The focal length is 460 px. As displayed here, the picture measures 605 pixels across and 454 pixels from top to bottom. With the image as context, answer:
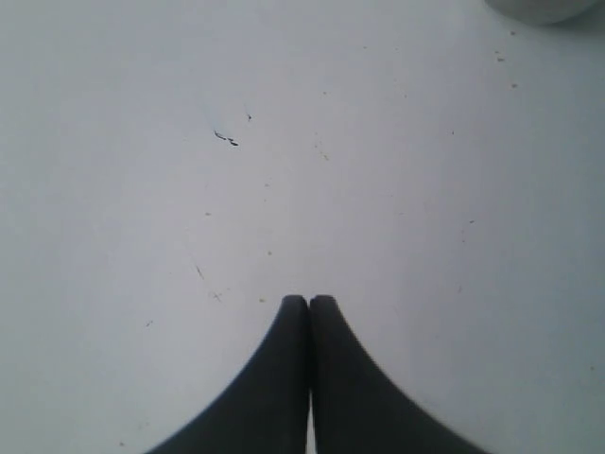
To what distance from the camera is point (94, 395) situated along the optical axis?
9.05 inches

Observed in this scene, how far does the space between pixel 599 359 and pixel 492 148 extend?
0.107 metres

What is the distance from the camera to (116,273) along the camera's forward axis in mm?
237

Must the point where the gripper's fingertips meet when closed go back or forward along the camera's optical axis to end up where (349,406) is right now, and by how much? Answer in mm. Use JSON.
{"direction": "back", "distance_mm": 50}

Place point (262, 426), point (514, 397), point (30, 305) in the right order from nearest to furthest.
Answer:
1. point (262, 426)
2. point (514, 397)
3. point (30, 305)

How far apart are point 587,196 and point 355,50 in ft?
0.437

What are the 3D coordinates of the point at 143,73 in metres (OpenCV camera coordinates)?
(-0.085, -0.071, 0.252)

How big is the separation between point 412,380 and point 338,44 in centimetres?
17.1

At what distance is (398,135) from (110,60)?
16.0 cm

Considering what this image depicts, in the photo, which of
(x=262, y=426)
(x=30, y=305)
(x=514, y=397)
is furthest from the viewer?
(x=30, y=305)

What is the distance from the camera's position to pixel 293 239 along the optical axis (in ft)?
0.762

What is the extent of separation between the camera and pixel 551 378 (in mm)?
213

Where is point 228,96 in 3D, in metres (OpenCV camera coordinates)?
(-0.038, -0.058, 0.246)

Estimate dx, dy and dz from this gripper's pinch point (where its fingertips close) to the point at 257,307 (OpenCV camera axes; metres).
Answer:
(-0.023, 0.018, 0.109)

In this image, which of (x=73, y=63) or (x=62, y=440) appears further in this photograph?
(x=73, y=63)

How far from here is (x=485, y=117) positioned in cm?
23.3

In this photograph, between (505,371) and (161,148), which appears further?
(161,148)

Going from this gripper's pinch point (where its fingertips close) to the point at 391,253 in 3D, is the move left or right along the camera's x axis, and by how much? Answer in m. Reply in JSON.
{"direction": "right", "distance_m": 0.043}

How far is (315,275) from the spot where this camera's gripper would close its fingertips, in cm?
10.9

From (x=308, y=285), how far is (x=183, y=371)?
74mm

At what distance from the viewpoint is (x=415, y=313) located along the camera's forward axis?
0.729ft

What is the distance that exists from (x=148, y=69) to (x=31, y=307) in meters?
0.137

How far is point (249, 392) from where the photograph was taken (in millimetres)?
74

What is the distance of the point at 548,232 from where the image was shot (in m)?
0.222

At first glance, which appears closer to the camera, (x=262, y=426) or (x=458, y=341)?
(x=262, y=426)

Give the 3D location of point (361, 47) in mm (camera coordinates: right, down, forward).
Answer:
(32, -83, 244)

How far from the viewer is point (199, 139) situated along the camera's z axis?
9.60 inches
